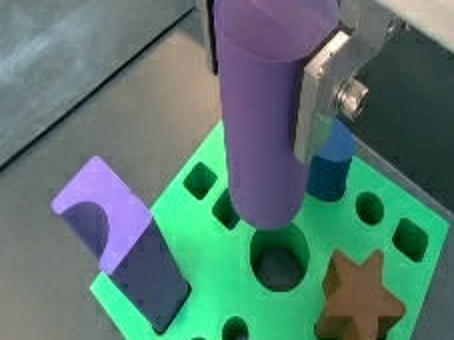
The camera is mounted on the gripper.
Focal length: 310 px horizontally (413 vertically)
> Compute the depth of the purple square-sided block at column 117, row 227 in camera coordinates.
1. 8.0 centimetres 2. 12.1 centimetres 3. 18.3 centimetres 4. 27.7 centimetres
3. 18.3 centimetres
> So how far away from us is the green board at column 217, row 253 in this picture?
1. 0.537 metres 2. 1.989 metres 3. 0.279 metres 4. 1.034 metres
3. 0.279 metres
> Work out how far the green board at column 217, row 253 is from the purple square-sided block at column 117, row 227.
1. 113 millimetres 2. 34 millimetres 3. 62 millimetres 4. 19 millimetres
1. 113 millimetres
